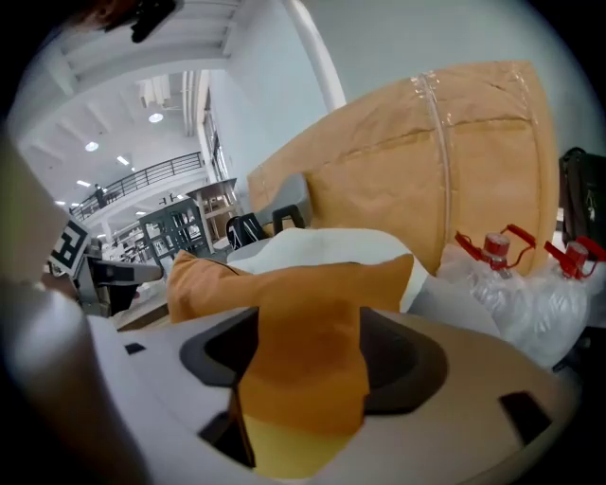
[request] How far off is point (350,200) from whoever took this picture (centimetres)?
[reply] 64.4 cm
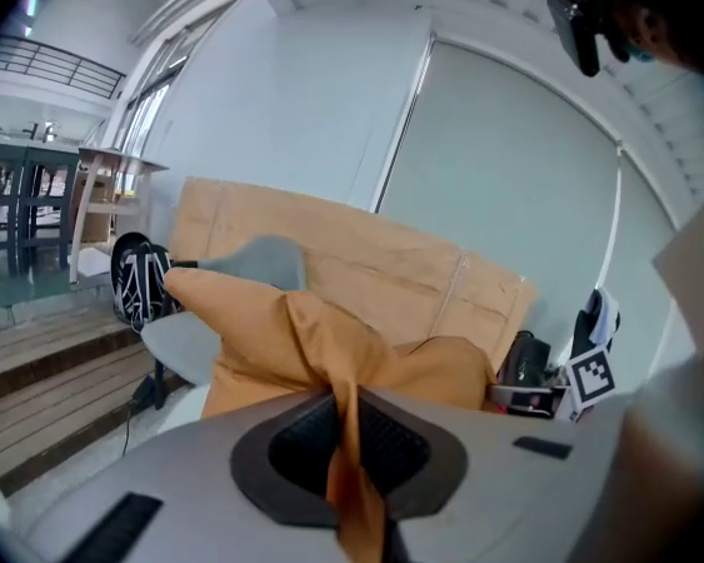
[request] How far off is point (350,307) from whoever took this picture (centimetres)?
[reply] 81.3 cm
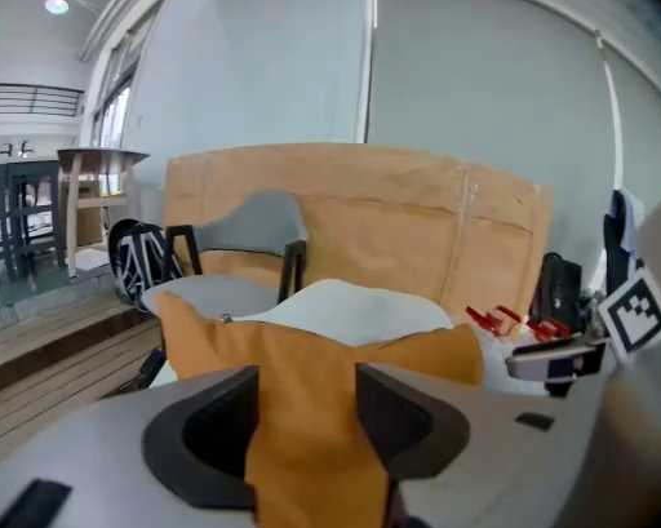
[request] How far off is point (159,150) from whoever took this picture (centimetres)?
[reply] 101.8 cm
